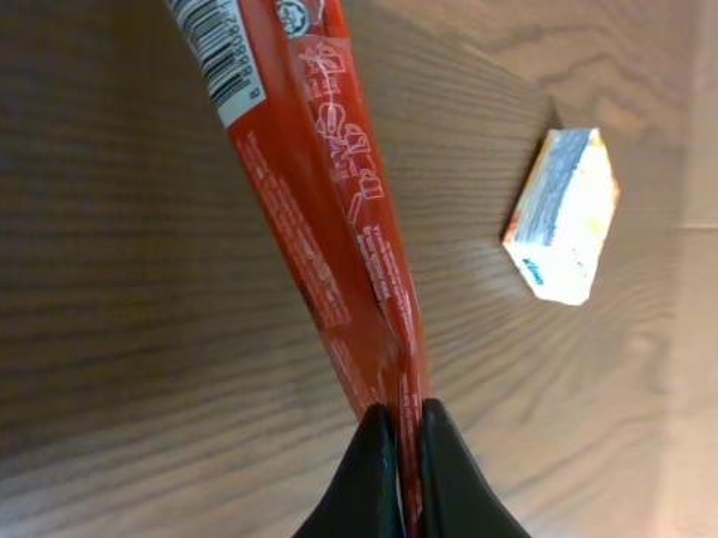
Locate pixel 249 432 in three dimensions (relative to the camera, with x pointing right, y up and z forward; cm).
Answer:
(-3.1, -4.6, 13.9)

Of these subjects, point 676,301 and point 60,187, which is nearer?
point 60,187

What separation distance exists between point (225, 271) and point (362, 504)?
8.3 cm

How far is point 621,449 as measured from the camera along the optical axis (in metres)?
0.392

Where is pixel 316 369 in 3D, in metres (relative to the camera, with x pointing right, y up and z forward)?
(-0.013, -0.032, 0.154)

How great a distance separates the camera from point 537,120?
24.1cm

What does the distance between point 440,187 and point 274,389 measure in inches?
3.92

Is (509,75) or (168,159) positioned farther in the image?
(509,75)

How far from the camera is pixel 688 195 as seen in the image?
1.568 feet

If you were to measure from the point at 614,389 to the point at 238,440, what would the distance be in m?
0.328

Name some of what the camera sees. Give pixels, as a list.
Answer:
- barcode (214, 54)
- thin red packet (320, 195)

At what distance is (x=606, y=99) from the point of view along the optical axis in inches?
12.01

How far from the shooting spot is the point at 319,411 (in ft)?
0.514

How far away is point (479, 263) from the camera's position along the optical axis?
0.703ft

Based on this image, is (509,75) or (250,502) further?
(509,75)

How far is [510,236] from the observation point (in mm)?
222

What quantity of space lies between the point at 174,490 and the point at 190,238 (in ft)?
0.209

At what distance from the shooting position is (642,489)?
451mm
